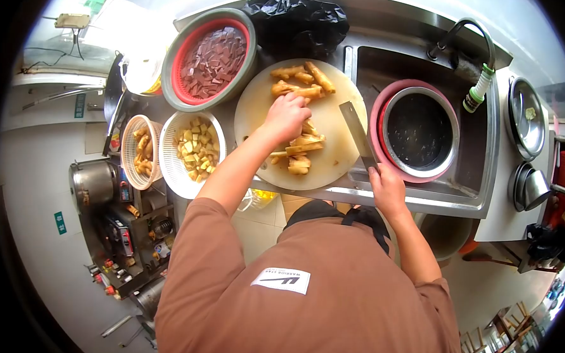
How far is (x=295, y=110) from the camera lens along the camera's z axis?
0.412m

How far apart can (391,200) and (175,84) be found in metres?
0.681

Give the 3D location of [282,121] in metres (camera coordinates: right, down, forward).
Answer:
(-0.001, -0.117, 0.405)

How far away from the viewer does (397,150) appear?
0.591 meters

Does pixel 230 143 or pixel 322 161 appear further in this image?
pixel 230 143

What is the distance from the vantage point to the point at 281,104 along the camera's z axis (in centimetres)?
42.1

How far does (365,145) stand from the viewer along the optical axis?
1.333ft

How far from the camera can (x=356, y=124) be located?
391 mm

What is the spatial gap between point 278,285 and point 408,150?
61.9 cm

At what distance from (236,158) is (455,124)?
0.685m

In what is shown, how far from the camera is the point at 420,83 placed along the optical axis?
47.9 centimetres

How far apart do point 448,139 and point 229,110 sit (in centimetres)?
76.1

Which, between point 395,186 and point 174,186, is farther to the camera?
point 174,186

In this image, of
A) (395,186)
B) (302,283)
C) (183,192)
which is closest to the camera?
(302,283)

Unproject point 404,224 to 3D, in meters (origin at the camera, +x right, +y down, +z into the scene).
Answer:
(0.245, 0.097, 0.331)

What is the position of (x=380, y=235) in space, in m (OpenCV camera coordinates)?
(0.289, 0.177, 0.514)

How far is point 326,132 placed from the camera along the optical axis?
501mm

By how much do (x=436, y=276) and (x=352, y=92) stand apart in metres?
0.495

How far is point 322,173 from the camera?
517 mm

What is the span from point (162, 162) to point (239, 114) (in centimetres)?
30.9

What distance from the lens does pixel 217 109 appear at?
52.3 centimetres

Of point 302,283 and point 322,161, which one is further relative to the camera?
point 322,161

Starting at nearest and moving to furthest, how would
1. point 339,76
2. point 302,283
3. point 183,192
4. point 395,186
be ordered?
point 302,283
point 395,186
point 339,76
point 183,192
